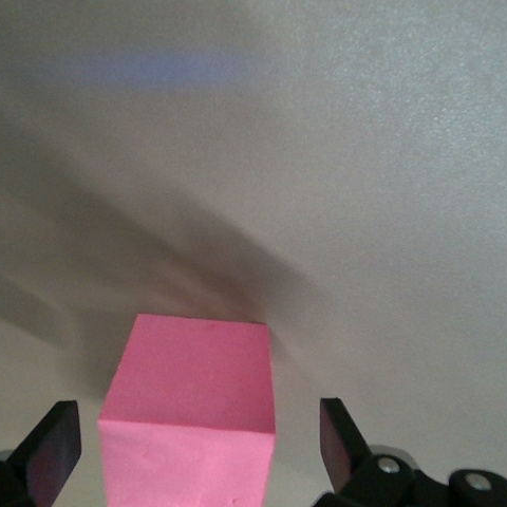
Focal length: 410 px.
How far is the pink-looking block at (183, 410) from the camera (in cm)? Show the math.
True size ≈ 5.7 cm
Edges: (102, 410), (273, 410)
Size in the image = 273 − 102 = 171 px
Depth = focal length × true size ÷ size in the image = 410 × 5.7 ÷ 171 = 13.7 cm
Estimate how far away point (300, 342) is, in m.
0.19
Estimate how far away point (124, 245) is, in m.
0.17
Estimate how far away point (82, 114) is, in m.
0.14
